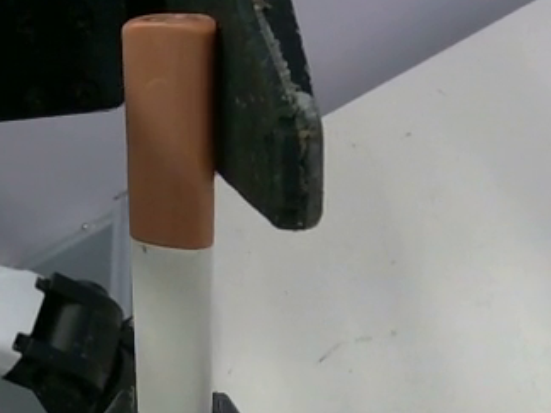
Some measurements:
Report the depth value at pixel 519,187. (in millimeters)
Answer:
around 504mm
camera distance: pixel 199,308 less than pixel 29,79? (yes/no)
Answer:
yes
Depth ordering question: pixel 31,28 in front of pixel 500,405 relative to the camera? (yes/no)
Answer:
yes
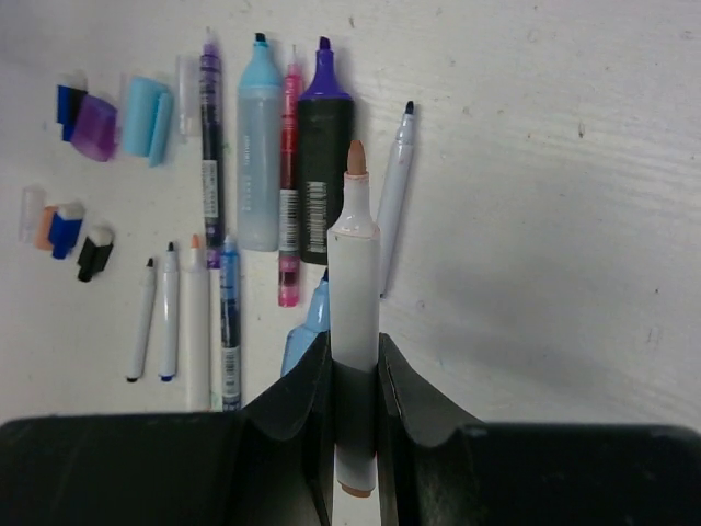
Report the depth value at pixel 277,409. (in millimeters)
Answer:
around 82mm
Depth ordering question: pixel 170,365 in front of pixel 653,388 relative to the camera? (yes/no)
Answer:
no
